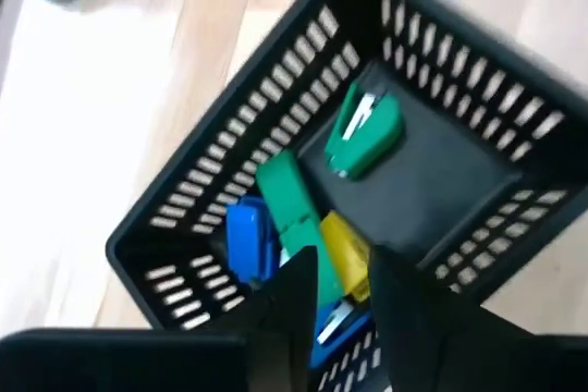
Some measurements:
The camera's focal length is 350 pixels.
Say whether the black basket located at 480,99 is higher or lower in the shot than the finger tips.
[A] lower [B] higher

[B]

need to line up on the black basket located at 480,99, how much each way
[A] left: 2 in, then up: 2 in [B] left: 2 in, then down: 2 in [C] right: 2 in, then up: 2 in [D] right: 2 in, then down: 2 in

[C]

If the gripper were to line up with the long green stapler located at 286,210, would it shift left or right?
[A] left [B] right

[A]

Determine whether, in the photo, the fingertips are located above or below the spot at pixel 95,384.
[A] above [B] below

[A]

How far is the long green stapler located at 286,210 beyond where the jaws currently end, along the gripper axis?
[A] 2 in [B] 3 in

[A]

